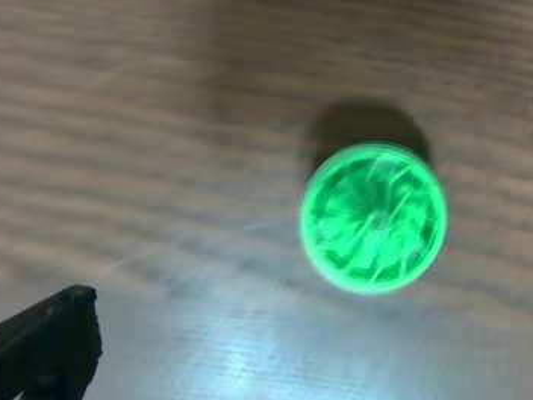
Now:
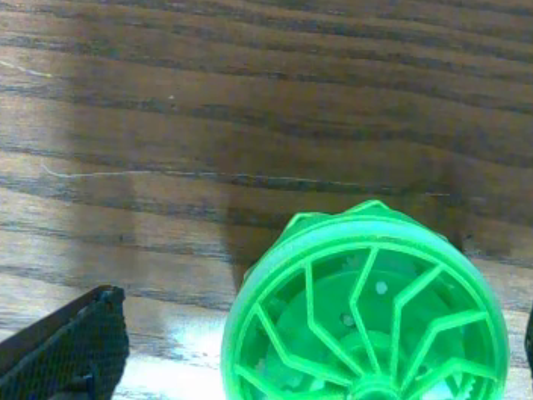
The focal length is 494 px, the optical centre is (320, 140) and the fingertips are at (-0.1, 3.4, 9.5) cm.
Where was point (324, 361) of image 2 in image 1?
[352, 212]
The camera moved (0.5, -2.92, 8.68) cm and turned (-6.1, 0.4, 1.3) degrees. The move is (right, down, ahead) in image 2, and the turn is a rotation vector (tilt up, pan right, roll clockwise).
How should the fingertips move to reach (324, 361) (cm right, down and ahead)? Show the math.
Same point in image 1: (352, 212)
Lens distortion: small
Corrected for the turn = (352, 212) rotated by (6.1, -0.4, -1.3) degrees = (349, 158)
Disparity in y = 158 - 361 = -203 px
Pixels from centre = 158 - 140 = 18 px
Depth = (focal length × move down - pixels from centre × move ahead) / disparity = (494 × (-2.92) - 18 × 8.68) / (-203) = (-1442.48 - 156.24) / (-203) = -1598.72 / (-203) = 7.9 cm
Right of the camera = (x - centre x) × depth / focal length = (324 - 320) × 7.9 / 494 = 0.1 cm
Down from the camera = (y - centre y) × depth / focal length = (361 - 140) × 7.9 / 494 = 3.5 cm
From the fingertips = (right, down, depth) - fingertips = (0.1, 3.5, 7.9) - (-0.1, 3.4, 9.5) = (0.2, 0.1, -1.6) cm
Between the fingers? yes
